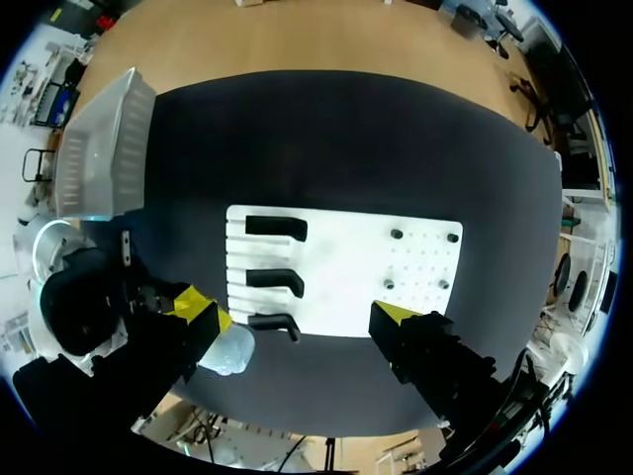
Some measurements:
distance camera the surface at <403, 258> 225mm.
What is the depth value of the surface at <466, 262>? 219mm.
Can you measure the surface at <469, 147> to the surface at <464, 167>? 33mm.
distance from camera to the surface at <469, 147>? 201mm.
